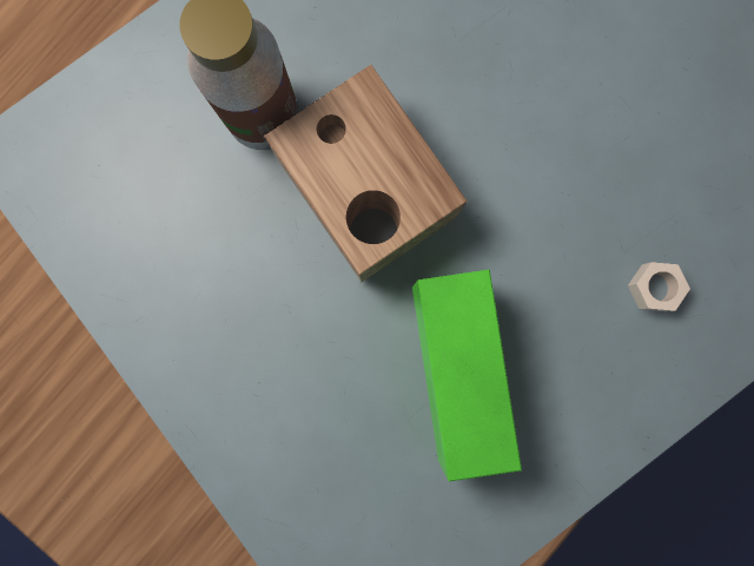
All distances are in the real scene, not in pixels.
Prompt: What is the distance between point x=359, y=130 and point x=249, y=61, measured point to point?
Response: 7 centimeters.

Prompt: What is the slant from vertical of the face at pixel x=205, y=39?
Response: 90 deg.

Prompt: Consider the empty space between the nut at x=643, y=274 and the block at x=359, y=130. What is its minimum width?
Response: 11 centimeters.

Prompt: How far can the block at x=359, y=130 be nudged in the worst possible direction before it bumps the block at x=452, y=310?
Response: 2 centimeters.

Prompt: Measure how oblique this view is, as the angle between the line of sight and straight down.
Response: 4 deg.

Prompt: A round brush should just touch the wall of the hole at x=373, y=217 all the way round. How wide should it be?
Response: 3 centimeters.

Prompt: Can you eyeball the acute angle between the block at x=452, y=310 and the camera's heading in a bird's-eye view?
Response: 9 deg.

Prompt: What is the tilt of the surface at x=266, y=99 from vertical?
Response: 1 deg.

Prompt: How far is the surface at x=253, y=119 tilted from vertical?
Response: 0 deg.

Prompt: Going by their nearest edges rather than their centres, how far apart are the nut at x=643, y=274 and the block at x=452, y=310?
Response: 9 centimeters.

